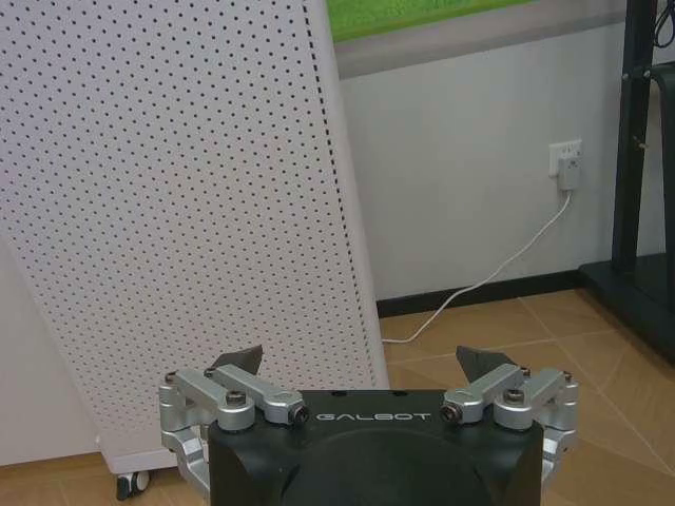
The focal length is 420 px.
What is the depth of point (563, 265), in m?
1.19
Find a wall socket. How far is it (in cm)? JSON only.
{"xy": [564, 151], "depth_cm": 106.8}
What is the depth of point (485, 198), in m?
1.13
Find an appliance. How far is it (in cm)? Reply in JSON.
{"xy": [178, 211], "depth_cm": 59.9}
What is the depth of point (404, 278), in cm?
122.0
